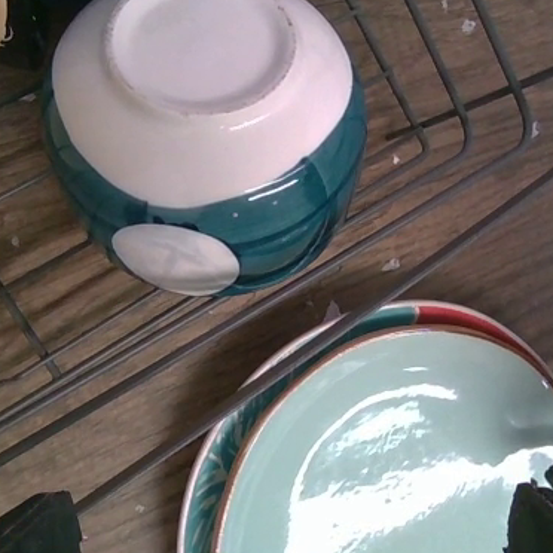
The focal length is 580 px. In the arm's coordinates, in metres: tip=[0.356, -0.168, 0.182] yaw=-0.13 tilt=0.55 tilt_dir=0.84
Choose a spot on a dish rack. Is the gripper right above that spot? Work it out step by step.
Dish rack: pixel (400, 173)
Where the gripper would land: (167, 397)
Error right in the image: about 0.116 m
Error up in the image: about 0.107 m
Image right, in the arm's axes = (cos(yaw), sin(yaw)) = (cos(-0.13), sin(-0.13)) = (0.992, -0.130)
Image up, in the arm's axes = (-sin(yaw), cos(yaw)) = (0.130, 0.992)
Move = error right * image right + error up * image up = 0.116 * (0.992, -0.130) + 0.107 * (0.130, 0.992) = (0.129, 0.091) m
New position = tip + move = (0.356, -0.168) + (0.129, 0.091) = (0.485, -0.077) m
Length of the move = sqrt(0.129^2 + 0.091^2) = 0.158 m
Lined up (within 0.02 m)? 0.158 >= 0.02, so no
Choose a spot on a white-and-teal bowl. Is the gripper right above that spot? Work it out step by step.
White-and-teal bowl: pixel (219, 449)
Where the gripper would land: (167, 397)
Error right in the image: about 0.019 m
Error up in the image: about -0.019 m
Image right, in the arm's axes = (cos(yaw), sin(yaw)) = (cos(-0.13), sin(-0.13)) = (0.992, -0.130)
Image up, in the arm's axes = (-sin(yaw), cos(yaw)) = (0.130, 0.992)
Move = error right * image right + error up * image up = 0.019 * (0.992, -0.130) + (-0.019) * (0.130, 0.992) = (0.016, -0.021) m
New position = tip + move = (0.356, -0.168) + (0.016, -0.021) = (0.372, -0.189) m
Length of the move = sqrt(0.016^2 + (-0.021)^2) = 0.026 m
Lined up (within 0.02 m)? 0.026 >= 0.02, so no
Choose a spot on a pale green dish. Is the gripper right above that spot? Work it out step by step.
Pale green dish: pixel (378, 474)
Where the gripper would land: (167, 397)
Error right in the image: about 0.095 m
Error up in the image: about -0.039 m
Image right, in the arm's axes = (cos(yaw), sin(yaw)) = (cos(-0.13), sin(-0.13)) = (0.992, -0.130)
Image up, in the arm's axes = (-sin(yaw), cos(yaw)) = (0.130, 0.992)
Move = error right * image right + error up * image up = 0.095 * (0.992, -0.130) + (-0.039) * (0.130, 0.992) = (0.089, -0.051) m
New position = tip + move = (0.356, -0.168) + (0.089, -0.051) = (0.445, -0.219) m
Length of the move = sqrt(0.089^2 + (-0.051)^2) = 0.103 m
Lined up (within 0.02 m)? 0.103 >= 0.02, so no
